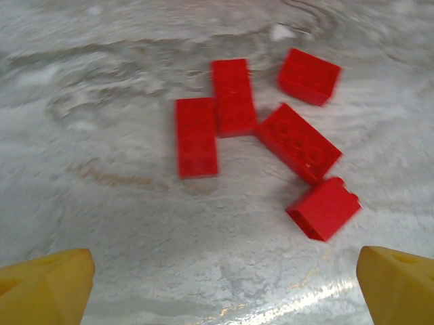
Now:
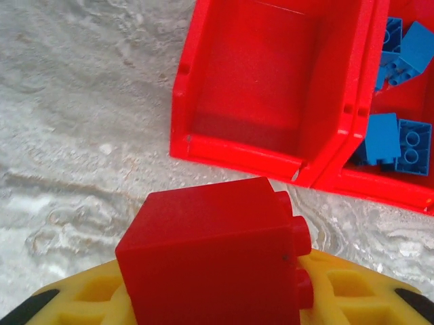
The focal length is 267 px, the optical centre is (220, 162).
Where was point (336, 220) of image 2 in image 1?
[325, 4]
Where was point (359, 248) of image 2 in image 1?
[358, 20]
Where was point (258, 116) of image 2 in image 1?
out of view
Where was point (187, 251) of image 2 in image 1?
moved
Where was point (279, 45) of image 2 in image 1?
out of view
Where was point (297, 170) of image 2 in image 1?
out of view
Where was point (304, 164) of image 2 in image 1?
out of view
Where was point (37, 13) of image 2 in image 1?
out of view
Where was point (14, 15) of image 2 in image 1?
out of view
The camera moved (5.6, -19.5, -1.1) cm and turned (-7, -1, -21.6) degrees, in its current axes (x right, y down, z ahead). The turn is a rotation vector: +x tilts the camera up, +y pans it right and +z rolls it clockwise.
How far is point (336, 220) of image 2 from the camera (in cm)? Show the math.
Match in image 1: (325, 4)
Lens distortion: small
Corrected for the turn = (325, 4) rotated by (7, 1, 21.6) degrees = (400, 12)
Parallax in y = 12 − 220 = -208 px
Pixels from centre = 12 − 162 = -150 px
Depth = (focal length × move down − pixels from centre × move ahead) / parallax = (267 × (-19.5) − (-150) × (-1.1)) / (-208) = (-5206.5 − 165) / (-208) = -5371.5 / (-208) = 25.8 cm
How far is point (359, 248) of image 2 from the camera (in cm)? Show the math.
Match in image 1: (358, 20)
Lens distortion: small
Corrected for the turn = (358, 20) rotated by (7, 1, 21.6) degrees = (425, 43)
Parallax in y = 43 − 248 = -205 px
Pixels from centre = 43 − 162 = -119 px
Depth = (focal length × move down − pixels from centre × move ahead) / parallax = (267 × (-19.5) − (-119) × (-1.1)) / (-205) = (-5206.5 − 130.9) / (-205) = -5337.4 / (-205) = 26.0 cm
